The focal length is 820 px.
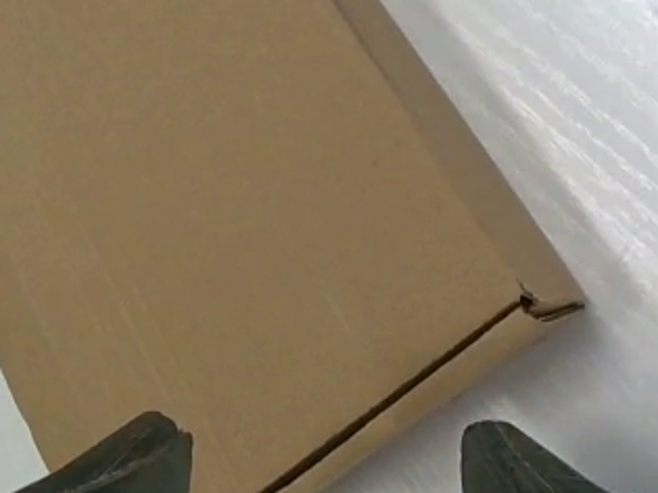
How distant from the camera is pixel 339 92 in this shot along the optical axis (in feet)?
0.635

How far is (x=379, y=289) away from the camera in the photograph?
0.618ft

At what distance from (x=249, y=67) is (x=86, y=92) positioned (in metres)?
0.061

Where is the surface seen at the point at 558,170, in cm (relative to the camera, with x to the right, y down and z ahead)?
(5.4, -1.8, 19.6)

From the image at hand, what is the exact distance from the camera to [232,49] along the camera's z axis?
0.210 meters

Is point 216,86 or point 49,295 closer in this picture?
point 216,86

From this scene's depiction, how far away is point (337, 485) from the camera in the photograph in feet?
0.773

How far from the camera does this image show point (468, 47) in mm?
209

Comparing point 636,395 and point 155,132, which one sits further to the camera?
point 155,132

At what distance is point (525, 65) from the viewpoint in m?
0.201

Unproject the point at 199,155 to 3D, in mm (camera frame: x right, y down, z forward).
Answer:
(-34, -23, 218)

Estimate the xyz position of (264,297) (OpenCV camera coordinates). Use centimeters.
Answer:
(-1.6, 1.3, 20.8)

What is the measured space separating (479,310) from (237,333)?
0.069 metres

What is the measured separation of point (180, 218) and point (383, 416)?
7.9 centimetres

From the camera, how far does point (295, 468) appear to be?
0.204 m

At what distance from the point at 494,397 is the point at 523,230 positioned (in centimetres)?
4.5

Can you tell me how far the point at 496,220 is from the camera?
183 millimetres

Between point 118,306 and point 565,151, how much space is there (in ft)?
0.430

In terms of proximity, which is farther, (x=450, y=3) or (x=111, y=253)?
(x=111, y=253)

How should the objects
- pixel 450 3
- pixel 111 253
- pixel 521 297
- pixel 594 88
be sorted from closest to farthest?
1. pixel 521 297
2. pixel 594 88
3. pixel 450 3
4. pixel 111 253

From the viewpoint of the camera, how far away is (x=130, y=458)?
11.4cm

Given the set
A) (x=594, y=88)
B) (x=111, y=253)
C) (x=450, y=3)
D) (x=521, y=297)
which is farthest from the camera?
(x=111, y=253)
